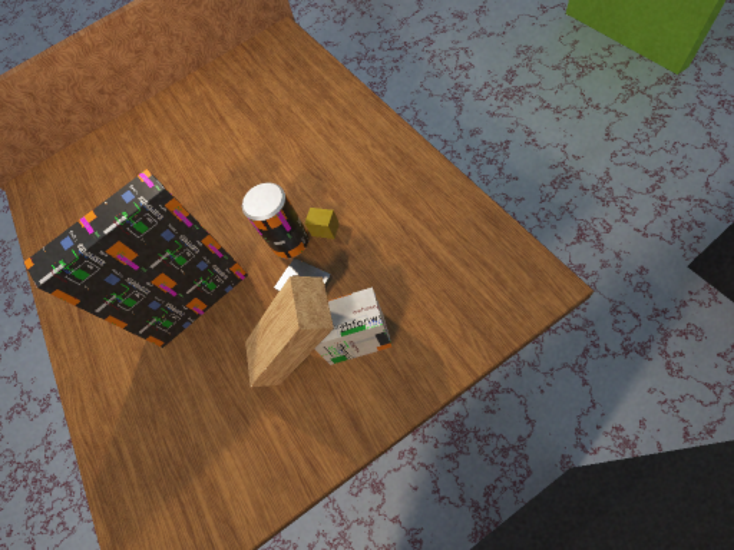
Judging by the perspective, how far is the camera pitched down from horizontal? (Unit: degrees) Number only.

62

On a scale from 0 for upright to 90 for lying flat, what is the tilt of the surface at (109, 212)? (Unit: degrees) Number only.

90

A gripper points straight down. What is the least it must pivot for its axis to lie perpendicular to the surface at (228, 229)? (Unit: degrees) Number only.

0

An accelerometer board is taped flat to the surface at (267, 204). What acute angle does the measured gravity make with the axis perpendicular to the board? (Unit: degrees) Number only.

1

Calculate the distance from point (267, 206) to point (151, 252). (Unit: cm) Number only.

16

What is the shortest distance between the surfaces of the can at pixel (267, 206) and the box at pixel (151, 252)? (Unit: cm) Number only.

6

